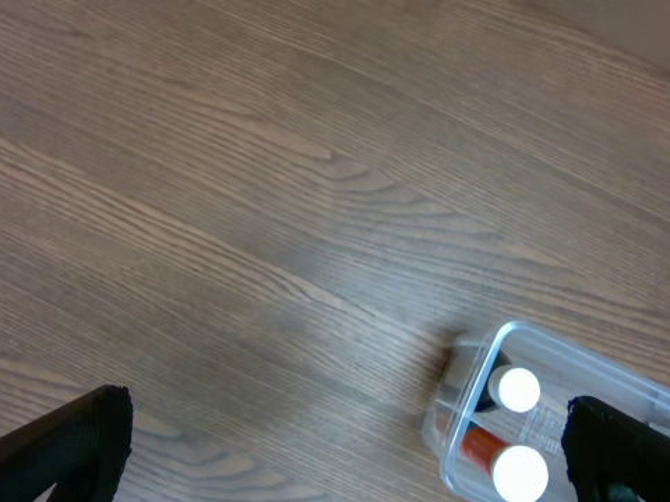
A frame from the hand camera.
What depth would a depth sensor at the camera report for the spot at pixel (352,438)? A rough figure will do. 16 in
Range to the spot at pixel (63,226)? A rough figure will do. 16 in
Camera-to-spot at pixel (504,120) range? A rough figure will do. 18 in
